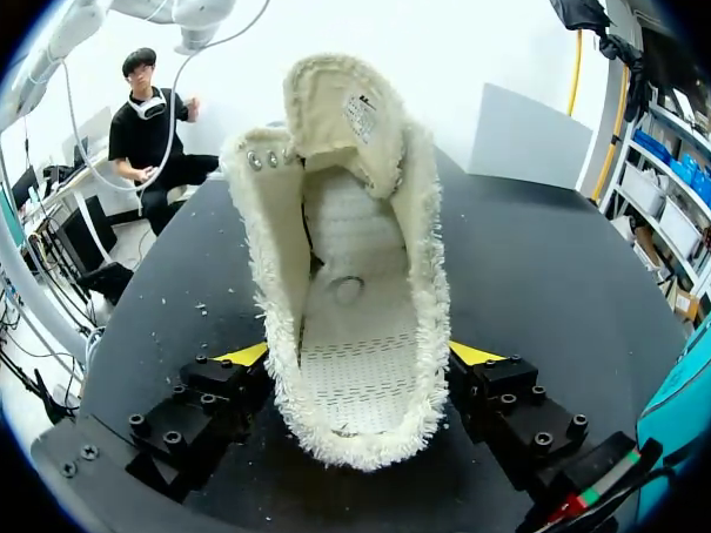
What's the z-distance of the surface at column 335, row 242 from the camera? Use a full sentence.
Measured from the camera, the surface at column 335, row 242 is 160 millimeters away.
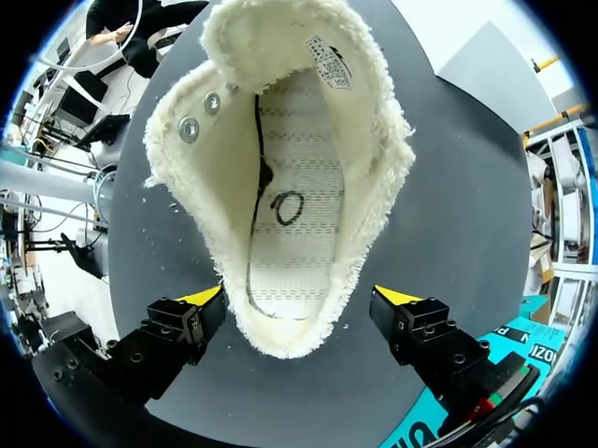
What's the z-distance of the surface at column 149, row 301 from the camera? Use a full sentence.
Measured from the camera, the surface at column 149, row 301 is 140 millimeters away.
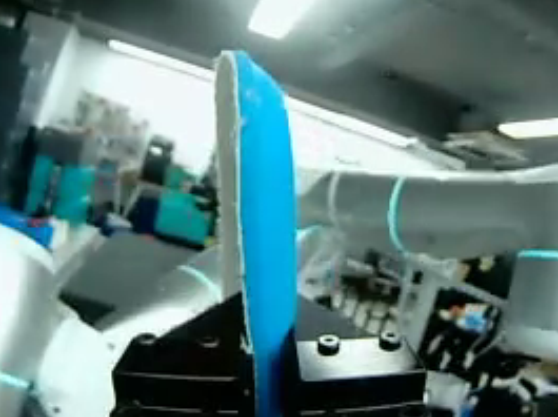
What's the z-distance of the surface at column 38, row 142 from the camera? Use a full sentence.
Measured from the camera, the surface at column 38, row 142 is 1734 millimeters away.
